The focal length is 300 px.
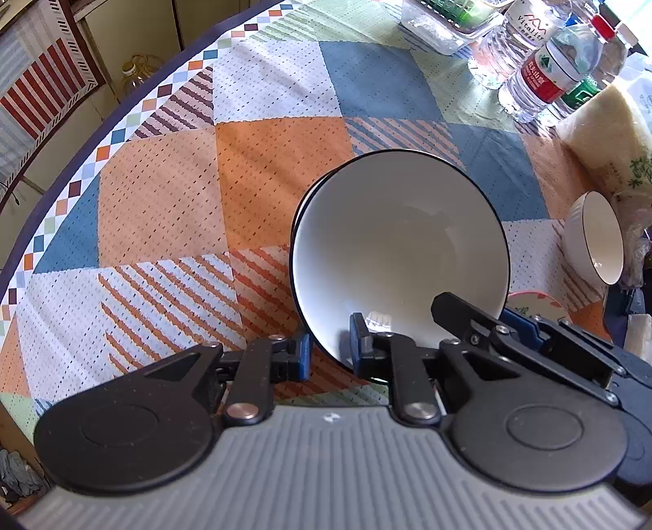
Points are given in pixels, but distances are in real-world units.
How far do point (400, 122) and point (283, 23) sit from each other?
20.4cm

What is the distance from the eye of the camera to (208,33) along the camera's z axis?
0.28 m

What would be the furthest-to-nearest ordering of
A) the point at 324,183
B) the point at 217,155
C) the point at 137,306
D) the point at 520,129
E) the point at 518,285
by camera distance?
the point at 520,129 > the point at 518,285 > the point at 217,155 > the point at 137,306 > the point at 324,183

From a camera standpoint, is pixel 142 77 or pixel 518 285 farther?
pixel 142 77

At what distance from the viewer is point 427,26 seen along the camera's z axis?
12.27 inches

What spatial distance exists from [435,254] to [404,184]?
0.146 ft

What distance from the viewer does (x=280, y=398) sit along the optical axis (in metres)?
0.22

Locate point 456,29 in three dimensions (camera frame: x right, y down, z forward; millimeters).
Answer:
(164, -284, 286)

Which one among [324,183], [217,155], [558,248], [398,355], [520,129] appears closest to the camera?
[398,355]

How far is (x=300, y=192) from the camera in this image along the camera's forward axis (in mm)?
259

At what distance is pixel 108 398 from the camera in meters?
0.05

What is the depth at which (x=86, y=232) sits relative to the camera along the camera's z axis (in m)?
0.21

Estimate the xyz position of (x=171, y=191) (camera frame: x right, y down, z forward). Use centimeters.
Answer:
(-13.8, -5.3, 23.8)

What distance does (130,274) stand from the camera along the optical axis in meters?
0.22

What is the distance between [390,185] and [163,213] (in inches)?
7.48

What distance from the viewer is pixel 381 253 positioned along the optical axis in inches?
6.47

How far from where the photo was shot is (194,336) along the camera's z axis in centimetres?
21.8

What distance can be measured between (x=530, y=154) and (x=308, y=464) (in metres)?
0.43

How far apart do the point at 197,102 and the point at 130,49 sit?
0.90 m

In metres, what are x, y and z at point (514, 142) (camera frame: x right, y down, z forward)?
(0.244, -0.143, 0.327)

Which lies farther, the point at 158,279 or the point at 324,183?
the point at 158,279

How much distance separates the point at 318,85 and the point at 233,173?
133 millimetres

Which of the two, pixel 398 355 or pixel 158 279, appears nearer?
pixel 398 355
